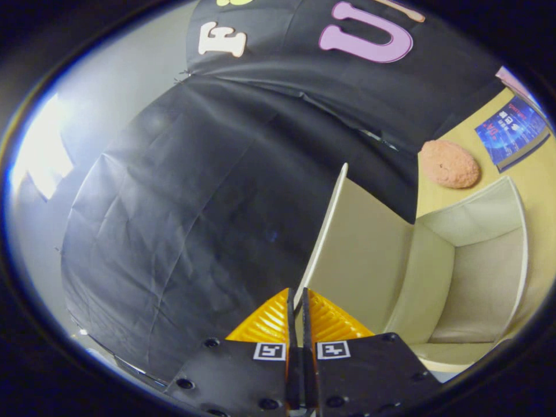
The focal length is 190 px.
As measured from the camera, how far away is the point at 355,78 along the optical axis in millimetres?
497

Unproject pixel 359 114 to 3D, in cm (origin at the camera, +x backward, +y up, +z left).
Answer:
(-63.2, 44.4, -31.6)

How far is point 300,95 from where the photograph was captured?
2.202 ft

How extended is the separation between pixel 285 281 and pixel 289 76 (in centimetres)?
87.6

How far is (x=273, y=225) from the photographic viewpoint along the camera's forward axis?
55.7cm

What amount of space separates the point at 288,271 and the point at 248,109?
69.2 cm

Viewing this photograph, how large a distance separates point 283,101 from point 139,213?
0.73m

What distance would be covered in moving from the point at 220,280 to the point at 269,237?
204 mm

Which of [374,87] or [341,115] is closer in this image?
[374,87]

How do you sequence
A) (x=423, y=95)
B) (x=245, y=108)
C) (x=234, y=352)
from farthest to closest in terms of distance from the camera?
(x=245, y=108), (x=423, y=95), (x=234, y=352)

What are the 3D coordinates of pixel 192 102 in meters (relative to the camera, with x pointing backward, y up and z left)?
(-0.634, 0.517, 0.379)

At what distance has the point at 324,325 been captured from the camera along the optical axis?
0.08 m

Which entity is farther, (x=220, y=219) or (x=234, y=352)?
(x=220, y=219)

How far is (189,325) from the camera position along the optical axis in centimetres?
44.2

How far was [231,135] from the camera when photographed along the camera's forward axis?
0.62m

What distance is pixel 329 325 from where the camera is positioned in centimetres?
8.4

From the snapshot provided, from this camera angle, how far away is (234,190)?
0.58m

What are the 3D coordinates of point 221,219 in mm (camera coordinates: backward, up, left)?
(-551, -35, 169)

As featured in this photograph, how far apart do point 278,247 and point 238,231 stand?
0.419 ft

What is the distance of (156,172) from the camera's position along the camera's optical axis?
1.836 ft

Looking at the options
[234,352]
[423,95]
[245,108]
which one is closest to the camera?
[234,352]

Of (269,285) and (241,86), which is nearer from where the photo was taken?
(269,285)

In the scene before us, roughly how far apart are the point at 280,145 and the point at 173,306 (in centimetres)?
70.2
